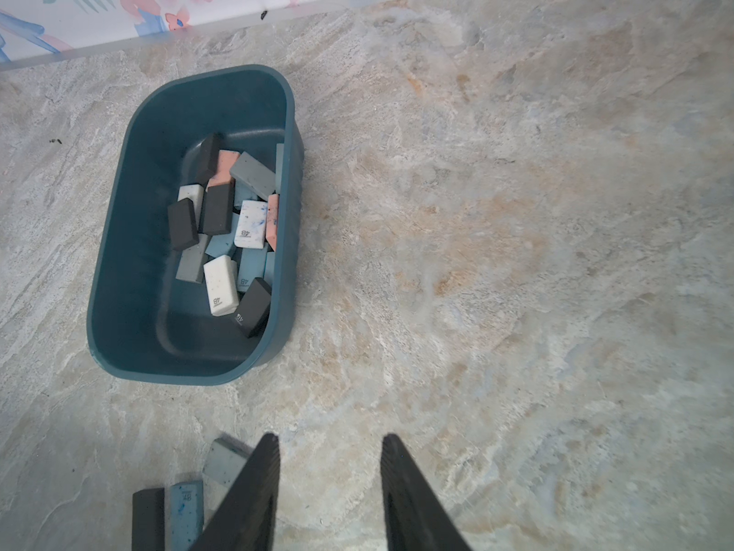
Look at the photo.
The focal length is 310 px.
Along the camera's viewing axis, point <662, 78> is 27.3 centimeters out.
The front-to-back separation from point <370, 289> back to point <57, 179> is 8.6 centimeters.
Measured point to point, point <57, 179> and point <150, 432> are 32.7 centimeters apart.
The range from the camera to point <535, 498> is 21.6 centimeters.
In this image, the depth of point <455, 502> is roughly 22.1 centimeters.
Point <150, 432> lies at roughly 25.9 centimeters from the camera.
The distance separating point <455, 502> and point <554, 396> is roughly 9.7 centimeters.
